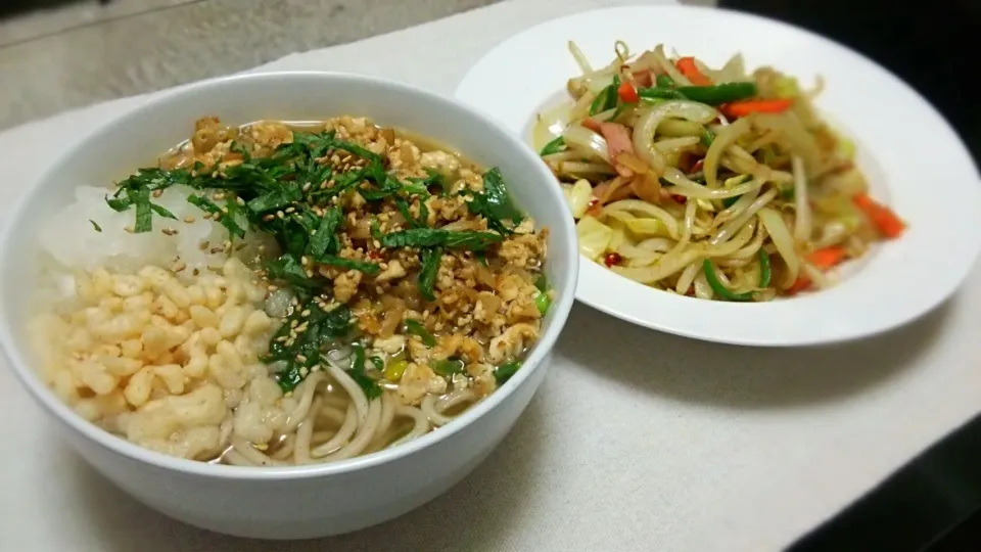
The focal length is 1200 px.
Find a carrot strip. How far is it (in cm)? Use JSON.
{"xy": [756, 107], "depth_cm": 54.0}
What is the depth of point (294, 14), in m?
0.603
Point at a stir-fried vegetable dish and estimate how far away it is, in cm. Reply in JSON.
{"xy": [708, 177], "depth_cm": 52.6}
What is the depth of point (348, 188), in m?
0.421
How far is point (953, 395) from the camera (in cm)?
45.2
